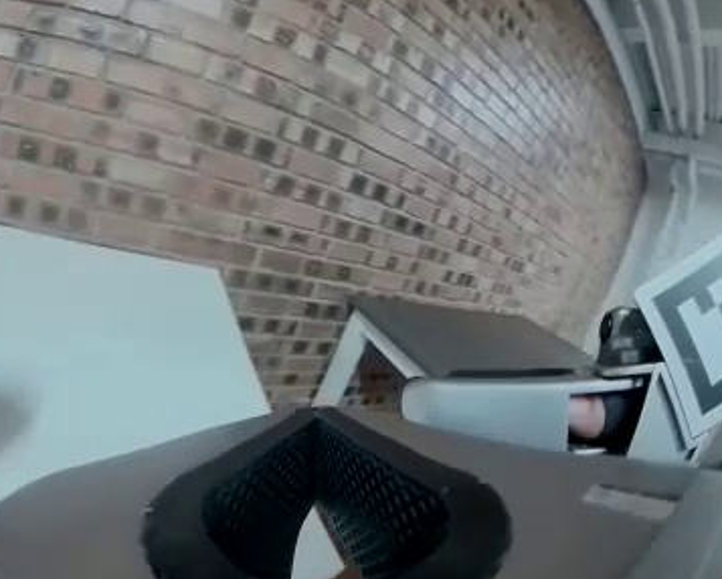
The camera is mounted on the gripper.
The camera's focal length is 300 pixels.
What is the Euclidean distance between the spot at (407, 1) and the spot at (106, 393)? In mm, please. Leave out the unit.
978
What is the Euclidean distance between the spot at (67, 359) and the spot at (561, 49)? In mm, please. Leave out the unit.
1758
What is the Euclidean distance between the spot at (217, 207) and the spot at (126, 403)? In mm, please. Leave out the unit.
450
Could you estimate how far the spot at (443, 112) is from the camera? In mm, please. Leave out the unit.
783
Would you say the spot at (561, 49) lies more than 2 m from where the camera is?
No.
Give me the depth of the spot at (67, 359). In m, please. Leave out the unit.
0.238
